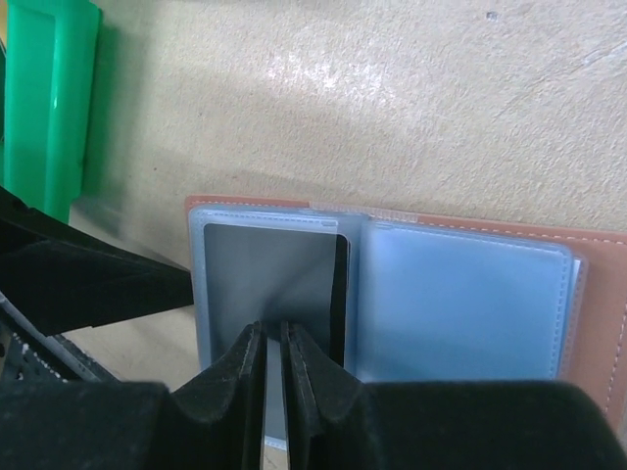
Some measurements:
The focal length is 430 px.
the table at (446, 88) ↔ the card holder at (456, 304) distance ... 6.5cm
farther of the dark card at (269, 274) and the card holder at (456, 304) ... the dark card
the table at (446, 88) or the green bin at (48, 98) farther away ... the green bin
